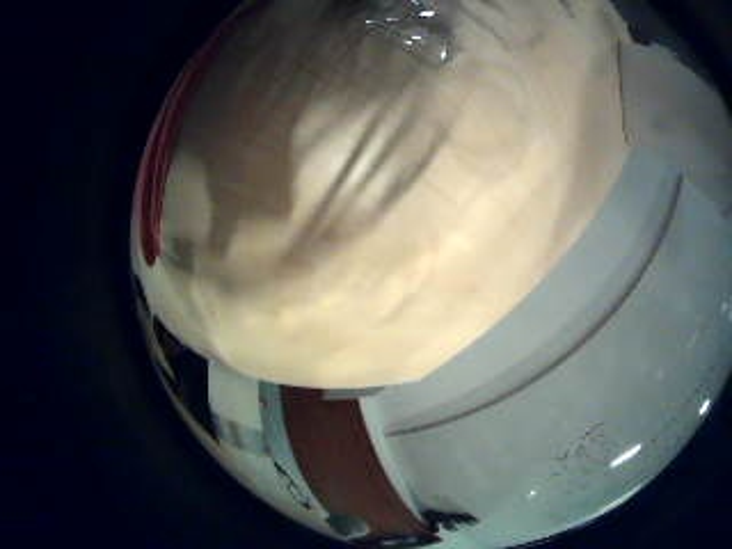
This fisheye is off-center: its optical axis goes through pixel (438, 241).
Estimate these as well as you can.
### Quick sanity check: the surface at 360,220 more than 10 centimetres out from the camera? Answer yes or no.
No

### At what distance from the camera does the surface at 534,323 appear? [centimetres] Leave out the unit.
55.3

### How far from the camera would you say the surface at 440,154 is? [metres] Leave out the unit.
0.069

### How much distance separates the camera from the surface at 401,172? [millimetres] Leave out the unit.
67

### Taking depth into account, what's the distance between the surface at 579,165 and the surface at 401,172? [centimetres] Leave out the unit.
15.0

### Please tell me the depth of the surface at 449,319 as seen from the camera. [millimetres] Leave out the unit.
161

